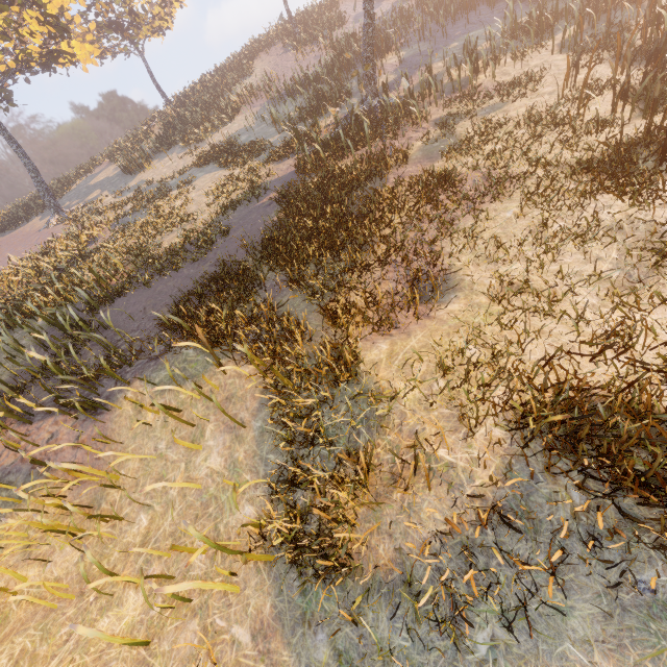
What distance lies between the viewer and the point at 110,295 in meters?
11.0

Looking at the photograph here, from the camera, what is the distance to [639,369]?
427 centimetres

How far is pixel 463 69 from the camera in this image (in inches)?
557

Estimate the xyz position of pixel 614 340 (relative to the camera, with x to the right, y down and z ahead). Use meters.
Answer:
(3.84, 0.09, 4.55)

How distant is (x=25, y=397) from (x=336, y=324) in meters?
8.13

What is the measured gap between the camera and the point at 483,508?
11.5 feet

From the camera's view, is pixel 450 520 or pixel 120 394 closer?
pixel 450 520

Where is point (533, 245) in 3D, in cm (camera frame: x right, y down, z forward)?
(370, -163, 619)

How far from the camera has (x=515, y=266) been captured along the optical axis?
6262mm

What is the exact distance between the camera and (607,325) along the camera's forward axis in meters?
4.91

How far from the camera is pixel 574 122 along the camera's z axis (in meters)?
8.24

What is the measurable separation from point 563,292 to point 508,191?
114 inches

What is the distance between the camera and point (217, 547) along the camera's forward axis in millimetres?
4363

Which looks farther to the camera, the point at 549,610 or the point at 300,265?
the point at 300,265

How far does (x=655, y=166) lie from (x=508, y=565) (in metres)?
7.59

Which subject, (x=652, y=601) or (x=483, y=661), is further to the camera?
(x=483, y=661)

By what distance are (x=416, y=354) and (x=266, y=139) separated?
60.0ft

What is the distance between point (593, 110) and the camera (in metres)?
8.62

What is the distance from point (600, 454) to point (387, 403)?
7.86 feet

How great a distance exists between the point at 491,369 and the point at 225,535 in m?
4.62

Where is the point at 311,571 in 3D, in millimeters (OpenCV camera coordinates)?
(-287, 3052, 4273)

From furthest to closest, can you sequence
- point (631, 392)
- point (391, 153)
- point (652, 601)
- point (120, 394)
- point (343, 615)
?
point (391, 153) → point (120, 394) → point (631, 392) → point (343, 615) → point (652, 601)

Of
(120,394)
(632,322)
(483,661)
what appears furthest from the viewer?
(120,394)
